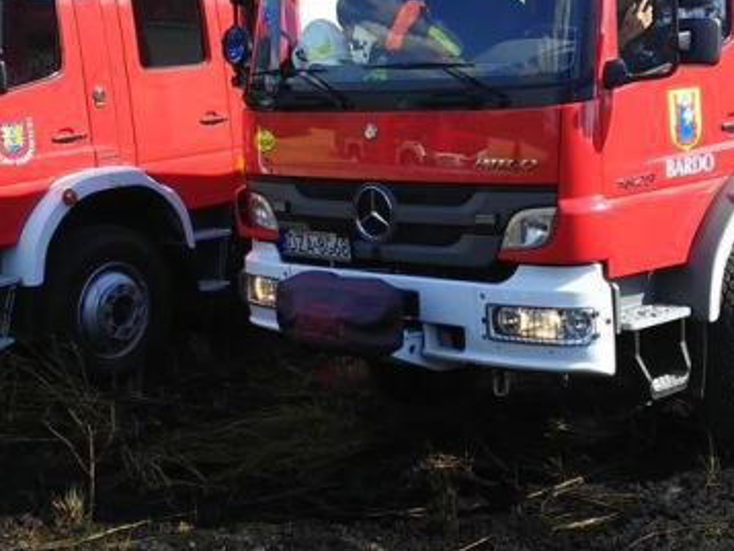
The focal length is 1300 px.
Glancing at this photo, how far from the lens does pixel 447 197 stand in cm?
515

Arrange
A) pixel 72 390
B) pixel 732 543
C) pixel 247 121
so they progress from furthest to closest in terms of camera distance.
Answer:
pixel 72 390 > pixel 247 121 > pixel 732 543

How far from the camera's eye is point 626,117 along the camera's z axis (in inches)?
193

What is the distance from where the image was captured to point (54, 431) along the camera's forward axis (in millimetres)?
6430

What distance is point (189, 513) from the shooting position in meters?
5.52

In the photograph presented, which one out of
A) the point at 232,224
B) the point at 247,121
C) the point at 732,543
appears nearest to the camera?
the point at 732,543

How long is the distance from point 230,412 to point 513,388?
59.7 inches

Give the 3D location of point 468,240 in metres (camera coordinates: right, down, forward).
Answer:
(0.40, -0.14, 5.09)

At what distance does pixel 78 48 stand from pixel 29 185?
2.90 feet

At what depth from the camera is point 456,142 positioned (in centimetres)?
505

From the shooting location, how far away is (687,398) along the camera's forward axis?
5.73 m

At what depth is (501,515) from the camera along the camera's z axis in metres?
5.29

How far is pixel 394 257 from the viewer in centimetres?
533

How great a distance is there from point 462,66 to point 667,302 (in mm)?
1288

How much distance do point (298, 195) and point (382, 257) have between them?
556mm

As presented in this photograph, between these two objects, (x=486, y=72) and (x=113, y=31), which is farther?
(x=113, y=31)

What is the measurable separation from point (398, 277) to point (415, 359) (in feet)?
1.11

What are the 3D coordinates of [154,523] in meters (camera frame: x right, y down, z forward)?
(-0.86, 1.01, 5.41)

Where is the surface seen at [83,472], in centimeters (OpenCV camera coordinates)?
(-132, 91, 618)

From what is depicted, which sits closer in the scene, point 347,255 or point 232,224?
point 347,255

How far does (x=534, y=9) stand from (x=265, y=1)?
1450 millimetres

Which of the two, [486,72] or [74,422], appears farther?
[74,422]

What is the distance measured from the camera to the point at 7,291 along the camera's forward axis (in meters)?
7.26
